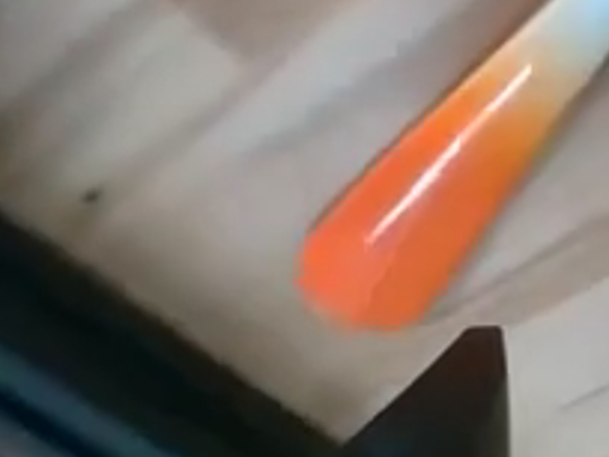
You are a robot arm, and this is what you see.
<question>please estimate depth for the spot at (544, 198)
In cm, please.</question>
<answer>13.0</answer>
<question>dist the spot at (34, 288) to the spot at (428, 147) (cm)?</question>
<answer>6.1</answer>
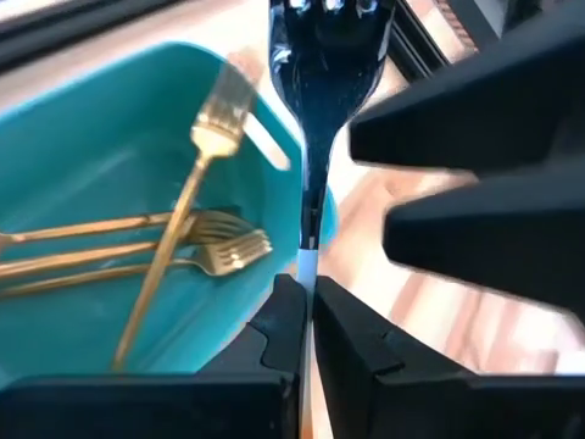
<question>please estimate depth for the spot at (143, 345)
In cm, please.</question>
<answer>23.1</answer>
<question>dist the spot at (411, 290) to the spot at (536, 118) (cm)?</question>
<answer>30.5</answer>
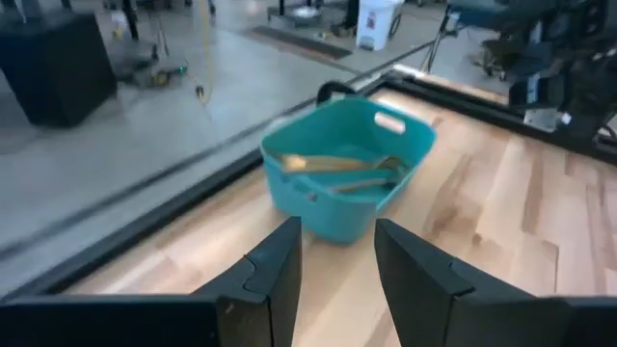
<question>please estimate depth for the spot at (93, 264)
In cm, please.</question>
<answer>28.4</answer>
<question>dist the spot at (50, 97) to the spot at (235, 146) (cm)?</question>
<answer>112.3</answer>
